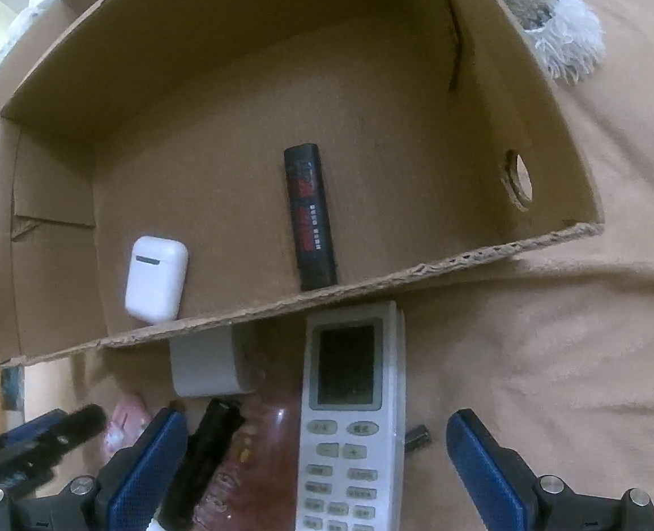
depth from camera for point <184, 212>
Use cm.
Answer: 21.0 cm
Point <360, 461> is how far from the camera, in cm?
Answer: 12.3 cm
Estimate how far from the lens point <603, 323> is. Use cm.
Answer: 12.7 cm
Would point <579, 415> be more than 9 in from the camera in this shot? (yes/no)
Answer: No
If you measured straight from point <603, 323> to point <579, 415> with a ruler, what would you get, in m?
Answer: 0.046 m
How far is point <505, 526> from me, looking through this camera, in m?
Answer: 0.057 m
